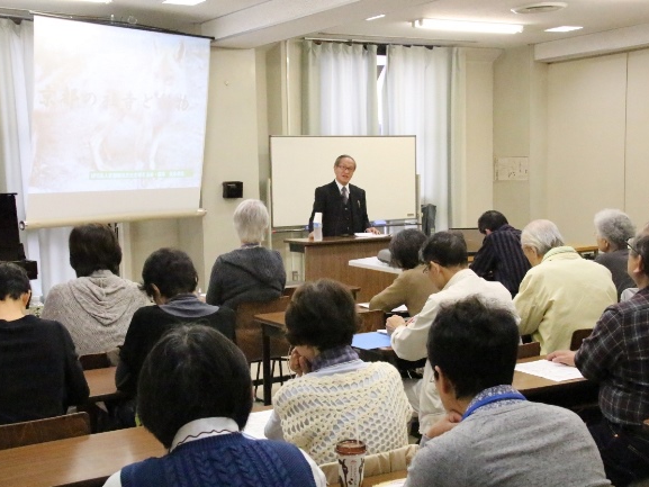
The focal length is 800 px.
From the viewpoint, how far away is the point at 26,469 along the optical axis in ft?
7.54

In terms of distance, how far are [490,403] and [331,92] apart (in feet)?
24.9

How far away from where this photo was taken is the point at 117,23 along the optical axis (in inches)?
279

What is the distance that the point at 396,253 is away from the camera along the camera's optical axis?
432 centimetres

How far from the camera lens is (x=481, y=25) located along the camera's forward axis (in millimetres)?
8534

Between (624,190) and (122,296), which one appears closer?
(122,296)

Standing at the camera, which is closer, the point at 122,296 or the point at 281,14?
the point at 122,296

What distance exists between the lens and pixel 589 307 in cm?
381

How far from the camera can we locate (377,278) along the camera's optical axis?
6.48 m

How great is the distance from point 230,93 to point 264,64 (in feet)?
2.93

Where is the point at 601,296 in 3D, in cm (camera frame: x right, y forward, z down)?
(132, 383, 25)

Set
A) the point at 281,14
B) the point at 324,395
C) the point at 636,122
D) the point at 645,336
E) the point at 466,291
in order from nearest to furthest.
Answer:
the point at 324,395
the point at 645,336
the point at 466,291
the point at 281,14
the point at 636,122

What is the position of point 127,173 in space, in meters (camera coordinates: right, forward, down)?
(-1.80, 7.31, -0.64)

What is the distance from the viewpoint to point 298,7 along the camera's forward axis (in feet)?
21.6

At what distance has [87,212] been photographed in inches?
278

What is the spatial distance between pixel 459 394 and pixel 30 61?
6.41m

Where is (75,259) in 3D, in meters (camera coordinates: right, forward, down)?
(-1.21, 3.89, 0.08)

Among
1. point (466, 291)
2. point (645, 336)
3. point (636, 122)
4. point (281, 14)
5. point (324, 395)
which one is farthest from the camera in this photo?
point (636, 122)

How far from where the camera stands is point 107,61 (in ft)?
23.0

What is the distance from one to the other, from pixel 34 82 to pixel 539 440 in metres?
6.00

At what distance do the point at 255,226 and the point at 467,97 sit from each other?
6021 mm

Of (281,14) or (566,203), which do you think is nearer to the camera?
(281,14)

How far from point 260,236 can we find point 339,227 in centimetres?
259
